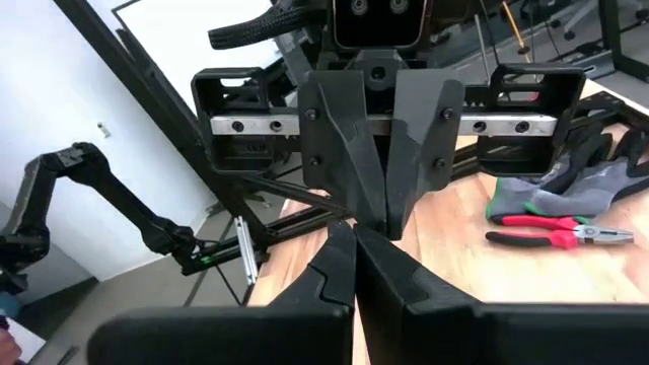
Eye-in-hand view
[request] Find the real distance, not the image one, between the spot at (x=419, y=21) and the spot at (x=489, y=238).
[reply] 16.1 inches
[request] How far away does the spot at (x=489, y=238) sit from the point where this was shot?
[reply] 19.0 inches
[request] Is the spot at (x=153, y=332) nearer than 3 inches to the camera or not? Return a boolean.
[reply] true
